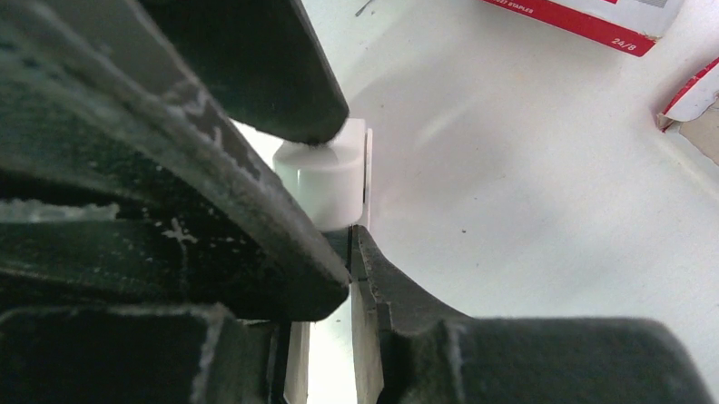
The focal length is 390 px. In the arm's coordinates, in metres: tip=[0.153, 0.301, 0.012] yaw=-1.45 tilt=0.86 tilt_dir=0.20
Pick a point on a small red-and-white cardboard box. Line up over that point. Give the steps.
Small red-and-white cardboard box: at (613, 5)
Going straight down, the gripper lands at: (332, 233)
Error right in the image ≈ 0.099 m
Error up in the image ≈ 0.081 m
Image right, in the arm's axes = (cos(yaw), sin(yaw)) = (cos(-1.45), sin(-1.45)) = (0.121, -0.993)
Image up, in the arm's axes = (-sin(yaw), cos(yaw)) = (0.993, 0.121)
Move = error right × image right + error up × image up = 0.099 × (0.121, -0.993) + 0.081 × (0.993, 0.121) = (0.092, -0.089) m
New position = tip + move = (0.153, 0.301) + (0.092, -0.089) = (0.245, 0.212) m
Length of the move = √(0.092² + (-0.089)²) = 0.128 m
Lined up before moving (within 0.02 m)? 0.128 ≥ 0.02, so no
